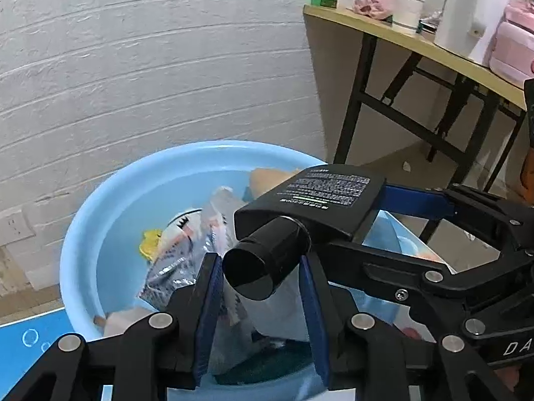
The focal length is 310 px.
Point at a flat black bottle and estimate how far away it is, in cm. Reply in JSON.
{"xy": [322, 204], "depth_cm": 13.0}
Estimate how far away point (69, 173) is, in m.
0.605
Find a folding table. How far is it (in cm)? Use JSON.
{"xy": [407, 40], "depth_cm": 49.4}
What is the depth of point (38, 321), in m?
0.220
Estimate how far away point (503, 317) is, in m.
0.067
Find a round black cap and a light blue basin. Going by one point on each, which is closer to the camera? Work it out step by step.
Round black cap: pixel (264, 260), depth ≈ 10.1 cm
Light blue basin: pixel (91, 243), depth ≈ 21.7 cm
Comparison: 10.1 < 21.7
Closer: round black cap
